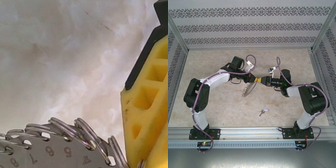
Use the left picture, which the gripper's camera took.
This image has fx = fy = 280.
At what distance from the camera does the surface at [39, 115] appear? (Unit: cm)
~23.0 cm
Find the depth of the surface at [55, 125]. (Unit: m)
~0.106 m
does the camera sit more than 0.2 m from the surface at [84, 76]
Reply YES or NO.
YES
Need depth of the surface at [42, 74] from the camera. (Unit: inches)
~9.7 in
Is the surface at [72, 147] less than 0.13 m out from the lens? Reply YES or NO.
YES
